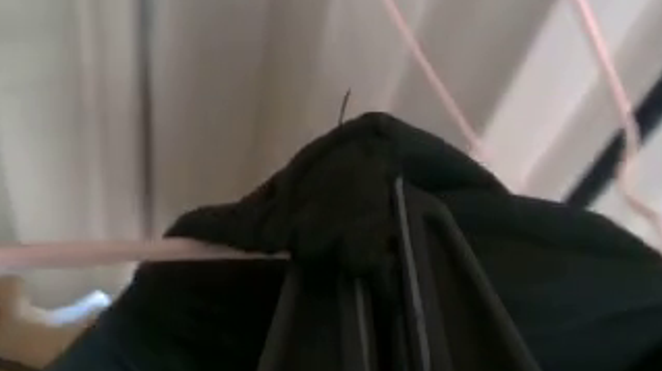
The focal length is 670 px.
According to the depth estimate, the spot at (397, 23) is 72.2 cm from the camera.
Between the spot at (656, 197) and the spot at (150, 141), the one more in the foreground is the spot at (656, 197).
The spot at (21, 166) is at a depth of 105.4 cm.
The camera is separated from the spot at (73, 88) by 90.8 cm.
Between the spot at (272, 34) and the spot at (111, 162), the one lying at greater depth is the spot at (111, 162).
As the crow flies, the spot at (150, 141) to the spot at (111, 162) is 10.8 cm.
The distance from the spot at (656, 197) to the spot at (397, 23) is 38.6 cm.
